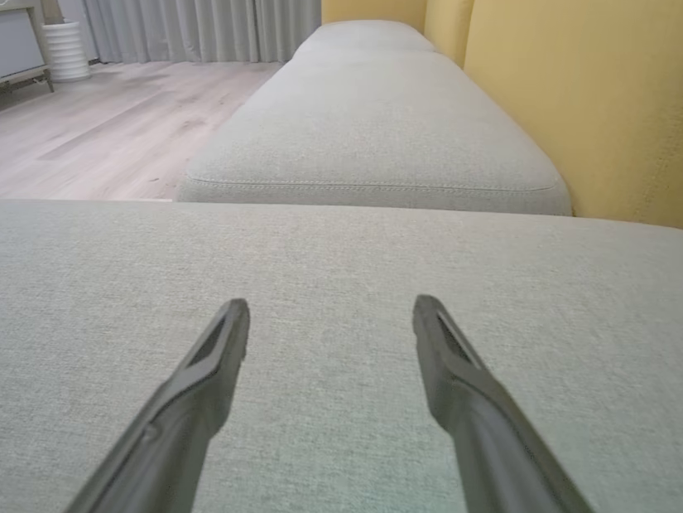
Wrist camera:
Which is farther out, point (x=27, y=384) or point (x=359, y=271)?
point (x=359, y=271)
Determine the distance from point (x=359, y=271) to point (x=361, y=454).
about 13.3cm
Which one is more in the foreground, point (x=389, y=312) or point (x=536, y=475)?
point (x=536, y=475)
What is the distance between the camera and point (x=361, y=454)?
about 17.1cm
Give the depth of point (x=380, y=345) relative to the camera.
about 22.3cm
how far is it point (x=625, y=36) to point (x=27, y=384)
about 67.3cm
